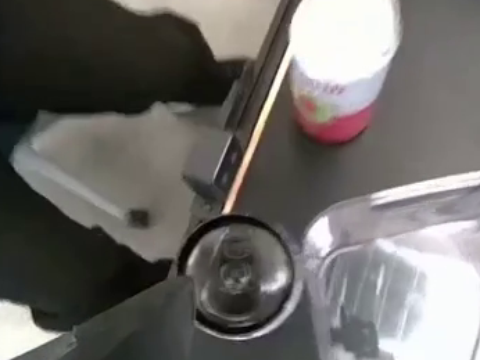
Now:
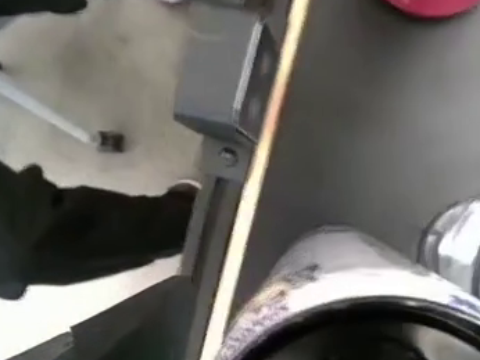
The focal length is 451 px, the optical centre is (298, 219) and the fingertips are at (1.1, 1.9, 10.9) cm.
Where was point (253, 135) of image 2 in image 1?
[223, 192]
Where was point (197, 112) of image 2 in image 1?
[197, 176]
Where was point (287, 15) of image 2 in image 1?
[251, 136]
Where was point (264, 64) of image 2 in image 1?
[233, 157]
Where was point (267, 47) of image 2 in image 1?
[235, 150]
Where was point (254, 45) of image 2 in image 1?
[227, 145]
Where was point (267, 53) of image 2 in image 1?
[235, 153]
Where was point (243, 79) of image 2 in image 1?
[220, 162]
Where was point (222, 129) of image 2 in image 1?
[206, 189]
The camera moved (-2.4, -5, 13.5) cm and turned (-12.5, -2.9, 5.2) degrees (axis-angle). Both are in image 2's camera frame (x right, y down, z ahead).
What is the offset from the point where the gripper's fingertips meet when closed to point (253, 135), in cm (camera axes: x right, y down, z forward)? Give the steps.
In image 1: (223, 192)
Lens distortion: small
With the camera's turn undone = (223, 192) rotated by (12.5, 2.9, -5.2) degrees = (237, 97)
Disparity in y = 97 - 135 = -38 px
Pixels from centre = 97 - 219 = -122 px
Depth = (focal length · move down - pixels from centre · move ahead) / disparity = (451 · (-5) - (-122) · 13.5) / (-38) = (-2255 - (-1647)) / (-38) = -608 / (-38) = 16.0 cm
Right of the camera = (x - centre x) · depth / focal length = (253 - 298) · 16.0 / 451 = -1.6 cm
Down from the camera = (y - centre y) · depth / focal length = (135 - 219) · 16.0 / 451 = -3.0 cm
Offset = (right, down, depth) - fingertips = (-1.6, -3.0, 16.0) - (1.1, 1.9, 10.9) = (-2.7, -4.9, 5.1) cm
Between the fingers? no
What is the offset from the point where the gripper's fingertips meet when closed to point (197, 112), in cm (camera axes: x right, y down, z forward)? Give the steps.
In image 1: (197, 176)
Lens distortion: small
With the camera's turn undone = (197, 176) rotated by (12.5, 2.9, -5.2) degrees = (209, 83)
Disparity in y = 83 - 112 = -29 px
Pixels from centre = 83 - 219 = -136 px
Depth = (focal length · move down - pixels from centre · move ahead) / disparity = (451 · (-5) - (-136) · 13.5) / (-29) = (-2255 - (-1836)) / (-29) = -419 / (-29) = 14.4 cm
Right of the camera = (x - centre x) · depth / focal length = (197 - 298) · 14.4 / 451 = -3.2 cm
Down from the camera = (y - centre y) · depth / focal length = (112 - 219) · 14.4 / 451 = -3.4 cm
Offset = (right, down, depth) - fingertips = (-3.2, -3.4, 14.4) - (1.1, 1.9, 10.9) = (-4.3, -5.3, 3.5) cm
Between the fingers? no
